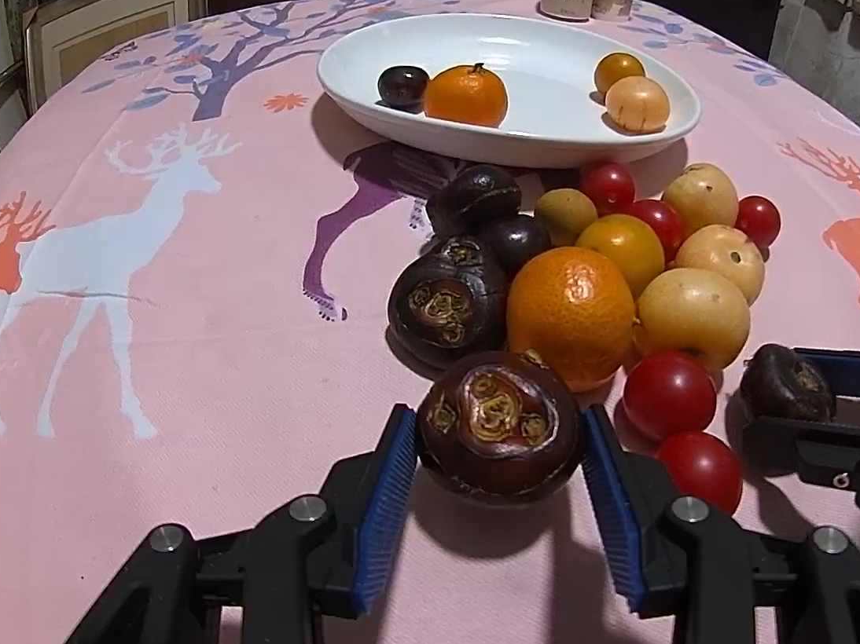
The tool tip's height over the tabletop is 0.02 meters.
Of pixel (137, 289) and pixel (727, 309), pixel (727, 309) is higher.
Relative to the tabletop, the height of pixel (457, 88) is 0.04 meters.
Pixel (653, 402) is 0.02 meters above the tabletop.
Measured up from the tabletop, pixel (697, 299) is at 0.04 meters.
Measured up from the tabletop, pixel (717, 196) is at 0.03 meters.
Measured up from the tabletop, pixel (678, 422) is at 0.02 meters.
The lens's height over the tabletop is 0.14 meters.
